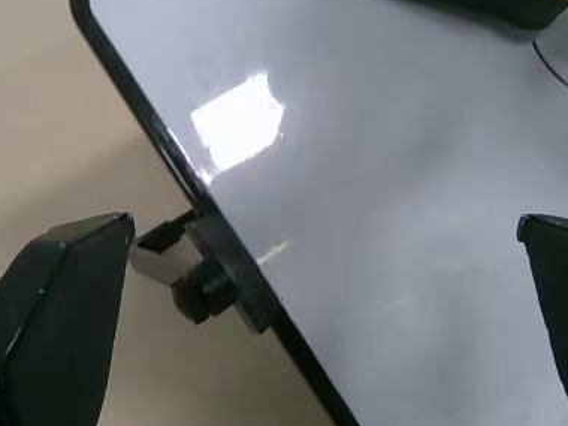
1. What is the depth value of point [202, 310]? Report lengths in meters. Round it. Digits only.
0.14
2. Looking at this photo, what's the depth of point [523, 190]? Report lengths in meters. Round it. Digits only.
0.17
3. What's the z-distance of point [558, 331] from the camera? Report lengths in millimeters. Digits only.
94
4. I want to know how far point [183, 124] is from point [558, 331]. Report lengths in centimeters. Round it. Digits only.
9
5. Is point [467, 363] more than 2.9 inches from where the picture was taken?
yes
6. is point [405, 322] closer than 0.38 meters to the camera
yes
